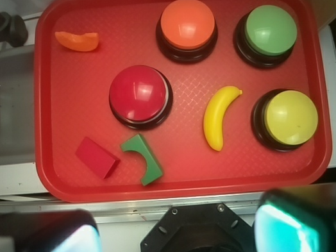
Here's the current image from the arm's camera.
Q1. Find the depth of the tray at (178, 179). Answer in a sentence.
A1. From the lens, the tray at (178, 179) is about 29.4 centimeters away.

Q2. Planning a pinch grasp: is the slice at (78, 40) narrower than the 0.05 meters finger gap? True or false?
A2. True

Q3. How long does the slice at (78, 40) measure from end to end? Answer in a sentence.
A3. At its longest, the slice at (78, 40) measures roughly 5.8 centimeters.

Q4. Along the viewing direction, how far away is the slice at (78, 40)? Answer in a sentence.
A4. The slice at (78, 40) is at a depth of 28.5 centimeters.

